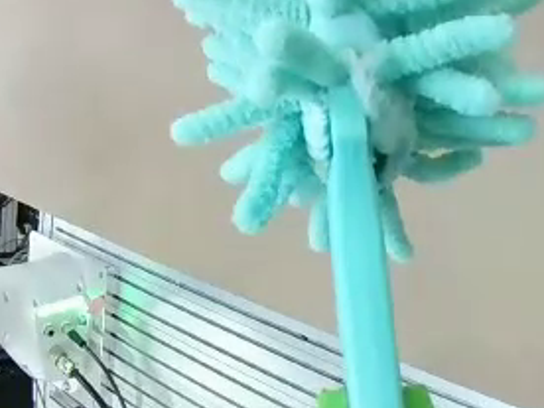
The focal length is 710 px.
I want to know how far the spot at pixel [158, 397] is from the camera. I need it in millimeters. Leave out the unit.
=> 967
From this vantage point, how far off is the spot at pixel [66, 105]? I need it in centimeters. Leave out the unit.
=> 84.2
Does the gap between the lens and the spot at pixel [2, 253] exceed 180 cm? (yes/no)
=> Yes
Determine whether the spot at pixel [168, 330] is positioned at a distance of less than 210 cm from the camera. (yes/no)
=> Yes
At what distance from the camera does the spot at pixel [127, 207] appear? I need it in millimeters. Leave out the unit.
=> 759
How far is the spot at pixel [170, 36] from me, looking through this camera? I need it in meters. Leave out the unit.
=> 0.701
